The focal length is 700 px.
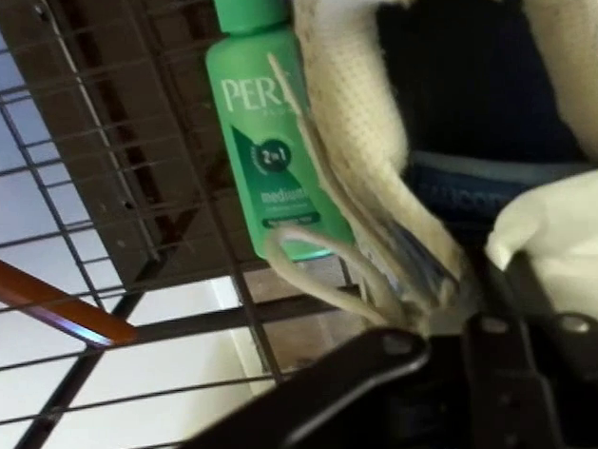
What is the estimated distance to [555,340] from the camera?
0.120m

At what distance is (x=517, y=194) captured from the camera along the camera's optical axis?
0.510 ft

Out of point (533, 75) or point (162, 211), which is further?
point (162, 211)

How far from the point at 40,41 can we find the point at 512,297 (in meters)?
0.529

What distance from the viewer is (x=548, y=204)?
0.149m

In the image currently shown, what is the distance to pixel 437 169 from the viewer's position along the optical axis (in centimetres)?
16.4

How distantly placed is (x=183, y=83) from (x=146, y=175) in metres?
0.095

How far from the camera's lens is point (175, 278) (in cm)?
62.2

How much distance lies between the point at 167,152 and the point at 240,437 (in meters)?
0.555

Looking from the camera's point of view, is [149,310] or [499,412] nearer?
[499,412]

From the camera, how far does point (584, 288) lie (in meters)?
0.145

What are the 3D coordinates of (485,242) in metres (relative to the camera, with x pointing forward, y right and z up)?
(0.162, 0.044, -0.004)

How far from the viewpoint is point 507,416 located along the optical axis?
0.306 feet

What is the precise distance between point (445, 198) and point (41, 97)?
51.6cm

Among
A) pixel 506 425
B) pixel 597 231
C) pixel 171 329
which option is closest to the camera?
pixel 506 425

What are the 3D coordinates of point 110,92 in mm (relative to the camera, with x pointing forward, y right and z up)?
(613, -159, 113)

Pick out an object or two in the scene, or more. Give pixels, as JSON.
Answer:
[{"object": "green bottle", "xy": [268, 123]}]

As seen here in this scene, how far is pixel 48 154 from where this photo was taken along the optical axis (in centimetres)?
64.2
